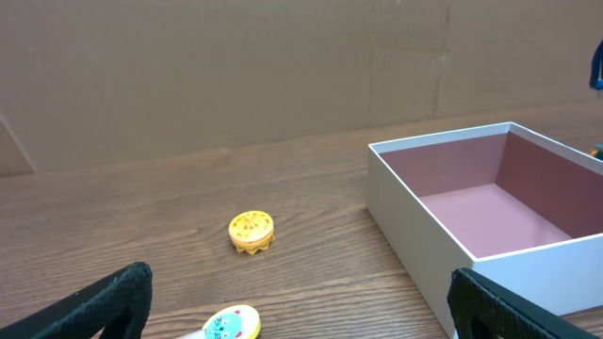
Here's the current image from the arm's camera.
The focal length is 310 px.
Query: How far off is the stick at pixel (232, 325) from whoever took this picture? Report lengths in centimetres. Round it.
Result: 25 cm.
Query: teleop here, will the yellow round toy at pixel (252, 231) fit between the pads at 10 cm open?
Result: Yes.
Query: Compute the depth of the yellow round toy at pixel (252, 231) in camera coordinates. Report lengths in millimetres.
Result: 342 mm.
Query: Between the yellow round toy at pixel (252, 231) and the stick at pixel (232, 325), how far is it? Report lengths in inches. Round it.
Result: 4 in.
